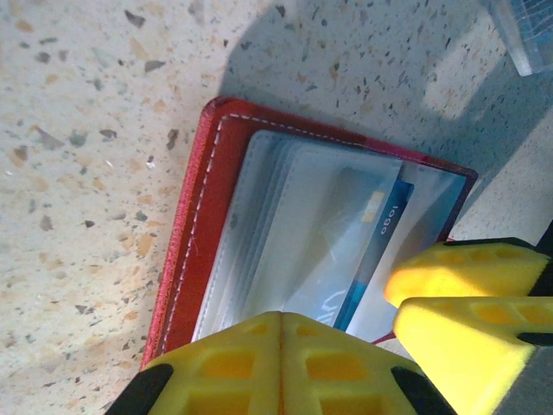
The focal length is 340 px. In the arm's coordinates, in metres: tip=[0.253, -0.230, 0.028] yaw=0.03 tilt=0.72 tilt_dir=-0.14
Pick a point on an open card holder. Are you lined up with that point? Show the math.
Open card holder: pixel (192, 242)
Where the gripper would land if it went straight down: (265, 315)
Offset right in the picture ≈ -0.015 m
Offset up in the picture ≈ 0.032 m
Picture right, in the arm's axes = (cos(yaw), sin(yaw)) = (cos(0.03), sin(0.03)) = (1.000, 0.030)
Picture up, in the arm's axes = (-sin(yaw), cos(yaw)) = (-0.030, 1.000)
Move = offset right × picture right + offset up × picture up = -0.015 × (1.000, 0.030) + 0.032 × (-0.030, 1.000) = (-0.016, 0.032) m
New position = tip + move = (0.253, -0.230) + (-0.016, 0.032) = (0.237, -0.198) m
Length of the move = √((-0.016)² + 0.032²) = 0.036 m
Lined up (within 0.02 m)? 0.036 ≥ 0.02, so no
